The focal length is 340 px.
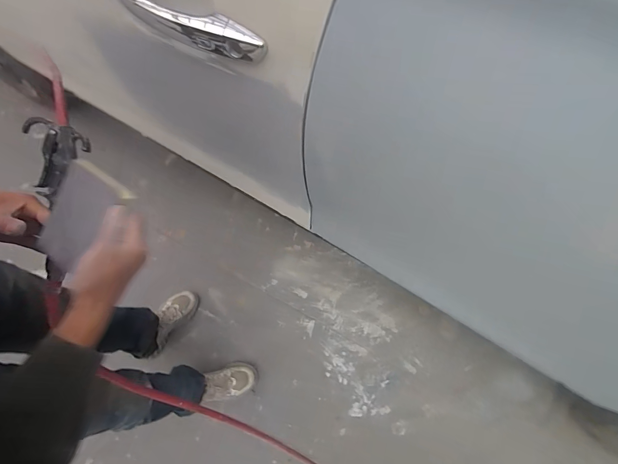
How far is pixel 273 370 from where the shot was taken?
1128 millimetres

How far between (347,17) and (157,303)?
1.112 metres

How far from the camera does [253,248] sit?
1.281 meters

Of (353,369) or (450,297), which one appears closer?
(450,297)

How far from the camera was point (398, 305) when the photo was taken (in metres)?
1.180

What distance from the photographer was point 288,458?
1043mm

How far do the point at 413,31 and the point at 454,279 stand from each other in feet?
1.417

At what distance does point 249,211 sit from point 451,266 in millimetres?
911

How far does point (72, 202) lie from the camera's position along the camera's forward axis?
401 millimetres

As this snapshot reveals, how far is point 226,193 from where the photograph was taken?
4.429ft

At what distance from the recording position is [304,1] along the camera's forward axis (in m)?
0.303

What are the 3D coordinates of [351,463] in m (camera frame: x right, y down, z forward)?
(0.132, 0.719, 1.043)

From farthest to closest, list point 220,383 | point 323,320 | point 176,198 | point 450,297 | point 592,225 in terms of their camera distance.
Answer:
1. point 176,198
2. point 323,320
3. point 220,383
4. point 450,297
5. point 592,225

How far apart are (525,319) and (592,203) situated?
28.2 cm

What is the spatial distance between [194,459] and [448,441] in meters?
0.809

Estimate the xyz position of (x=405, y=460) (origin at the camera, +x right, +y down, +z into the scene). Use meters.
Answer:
(0.304, 0.717, 1.055)

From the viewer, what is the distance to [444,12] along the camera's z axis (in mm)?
252

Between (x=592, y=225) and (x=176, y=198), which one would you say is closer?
(x=592, y=225)

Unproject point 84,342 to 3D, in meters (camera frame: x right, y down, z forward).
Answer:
(-0.230, 0.113, 0.345)

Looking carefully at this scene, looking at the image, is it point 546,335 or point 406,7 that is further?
point 546,335

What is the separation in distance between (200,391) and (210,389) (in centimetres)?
13.4

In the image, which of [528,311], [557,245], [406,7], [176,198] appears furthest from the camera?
[176,198]

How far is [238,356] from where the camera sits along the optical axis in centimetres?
114.0
